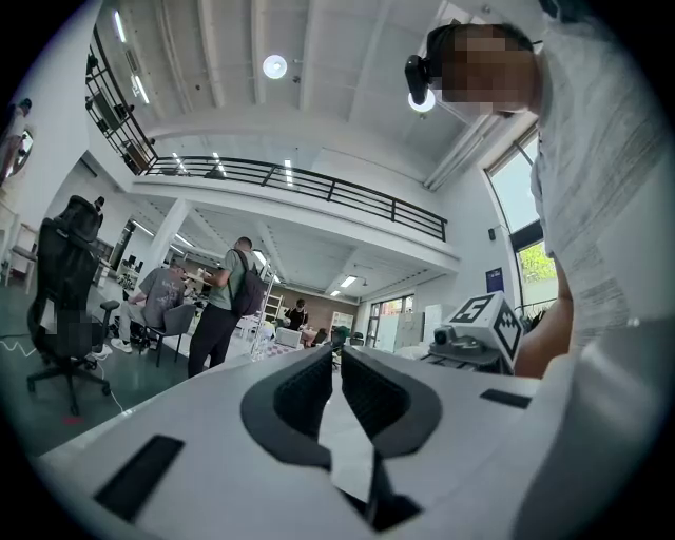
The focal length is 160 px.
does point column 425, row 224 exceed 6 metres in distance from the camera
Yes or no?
No.

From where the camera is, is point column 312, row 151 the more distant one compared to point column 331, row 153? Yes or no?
Yes.

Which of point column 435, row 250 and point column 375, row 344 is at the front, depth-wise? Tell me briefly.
point column 435, row 250

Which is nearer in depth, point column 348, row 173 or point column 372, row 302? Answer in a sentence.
I'd say point column 348, row 173.

